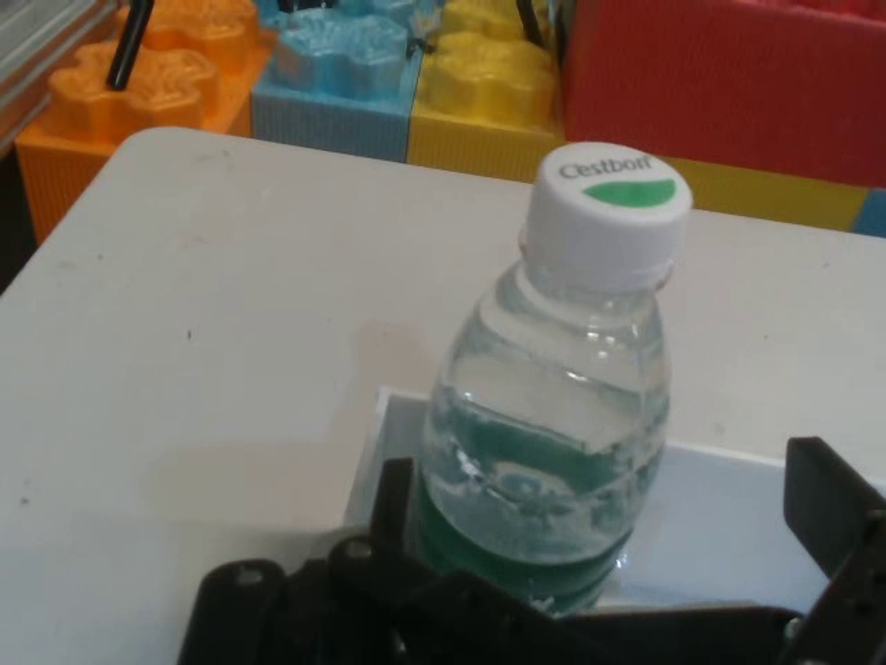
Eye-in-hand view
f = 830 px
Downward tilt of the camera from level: 40°
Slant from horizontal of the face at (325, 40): 5°
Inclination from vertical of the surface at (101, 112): 13°
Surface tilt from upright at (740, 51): 2°
